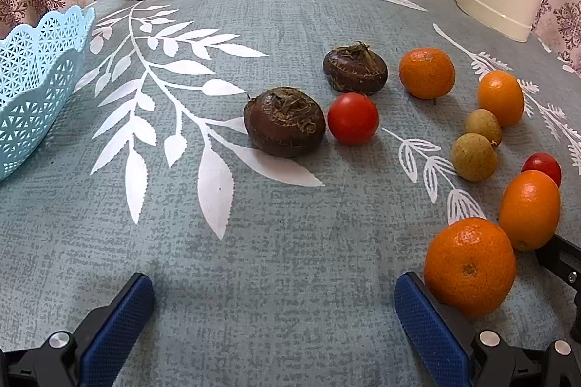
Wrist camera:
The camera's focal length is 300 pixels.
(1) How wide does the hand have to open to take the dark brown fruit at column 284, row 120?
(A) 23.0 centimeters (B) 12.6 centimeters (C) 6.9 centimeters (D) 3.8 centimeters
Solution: D
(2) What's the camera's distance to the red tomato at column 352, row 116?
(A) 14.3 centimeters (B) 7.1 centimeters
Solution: A
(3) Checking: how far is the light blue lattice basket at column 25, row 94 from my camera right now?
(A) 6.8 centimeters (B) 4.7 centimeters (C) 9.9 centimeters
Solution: C
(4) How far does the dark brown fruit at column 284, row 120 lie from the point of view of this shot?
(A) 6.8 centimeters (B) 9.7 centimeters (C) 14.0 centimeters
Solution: C
